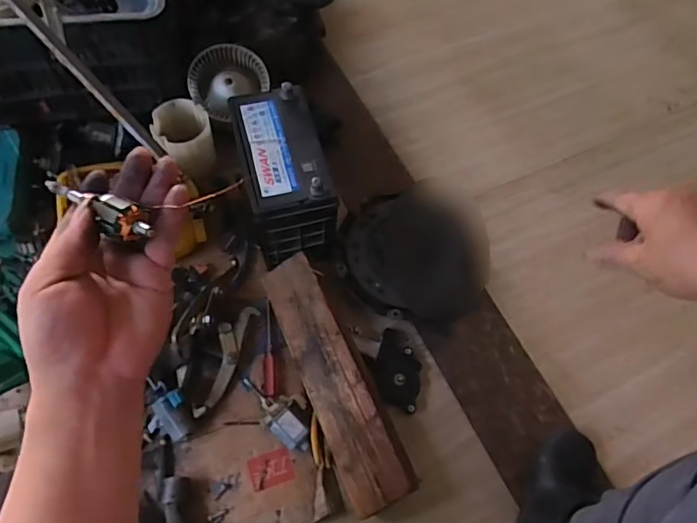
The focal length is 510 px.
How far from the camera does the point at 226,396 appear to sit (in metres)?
0.78

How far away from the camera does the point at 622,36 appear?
130.4cm

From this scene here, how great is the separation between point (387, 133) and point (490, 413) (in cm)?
60.4

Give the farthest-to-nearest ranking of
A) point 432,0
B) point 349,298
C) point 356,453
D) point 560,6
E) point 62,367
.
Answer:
point 560,6 > point 432,0 > point 349,298 > point 356,453 > point 62,367

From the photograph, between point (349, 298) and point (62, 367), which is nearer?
point (62, 367)

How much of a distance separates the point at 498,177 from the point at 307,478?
0.75m

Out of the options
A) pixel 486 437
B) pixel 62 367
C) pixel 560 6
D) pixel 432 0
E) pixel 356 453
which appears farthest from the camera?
pixel 560 6

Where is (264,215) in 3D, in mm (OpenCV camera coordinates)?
(-122, -68, 743)

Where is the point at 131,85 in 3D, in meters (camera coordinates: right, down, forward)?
(-0.394, -0.321, 0.923)

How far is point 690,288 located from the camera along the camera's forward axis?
15.17 inches

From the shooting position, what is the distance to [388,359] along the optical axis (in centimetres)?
81.6

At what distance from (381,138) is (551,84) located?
0.44m

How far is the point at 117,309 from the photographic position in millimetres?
307

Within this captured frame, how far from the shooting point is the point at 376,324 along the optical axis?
87.6 cm

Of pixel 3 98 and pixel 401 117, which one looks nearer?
pixel 3 98

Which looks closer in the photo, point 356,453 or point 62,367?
point 62,367

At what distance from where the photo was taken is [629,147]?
1.02 metres

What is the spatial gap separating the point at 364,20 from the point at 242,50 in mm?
357

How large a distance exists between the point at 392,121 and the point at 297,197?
0.46 metres

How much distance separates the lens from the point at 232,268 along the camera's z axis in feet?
2.85

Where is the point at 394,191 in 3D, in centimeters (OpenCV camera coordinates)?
(9.0, -13.7, 98.4)

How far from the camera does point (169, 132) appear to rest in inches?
36.93

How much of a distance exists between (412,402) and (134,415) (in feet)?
1.81
